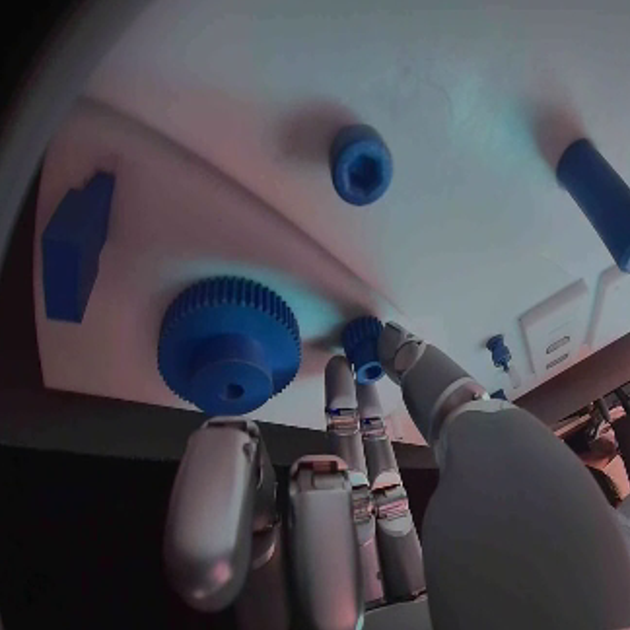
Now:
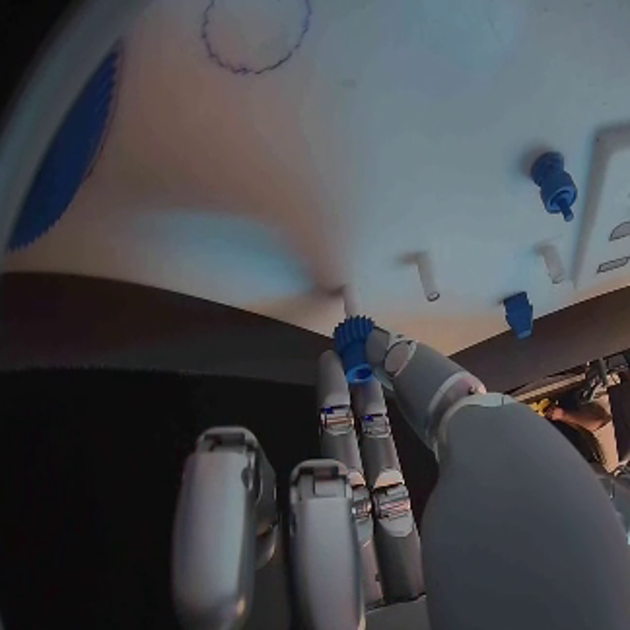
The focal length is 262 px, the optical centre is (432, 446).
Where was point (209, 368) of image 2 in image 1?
[291, 463]
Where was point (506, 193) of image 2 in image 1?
[474, 357]
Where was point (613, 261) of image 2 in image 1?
[557, 358]
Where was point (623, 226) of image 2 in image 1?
[553, 344]
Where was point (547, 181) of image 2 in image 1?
[493, 352]
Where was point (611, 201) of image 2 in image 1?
[538, 340]
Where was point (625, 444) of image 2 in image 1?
out of view
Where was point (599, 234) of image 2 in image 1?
[538, 353]
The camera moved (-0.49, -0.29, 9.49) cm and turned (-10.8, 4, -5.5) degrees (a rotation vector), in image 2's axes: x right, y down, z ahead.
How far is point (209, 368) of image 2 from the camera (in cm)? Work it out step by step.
In image 1: (291, 463)
Lens distortion: too large to triangulate
Depth by eye ≈ 14.2 cm
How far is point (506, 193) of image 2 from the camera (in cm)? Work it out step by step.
In image 1: (474, 357)
Lens distortion: too large to triangulate
Depth by eye ≈ 8.7 cm
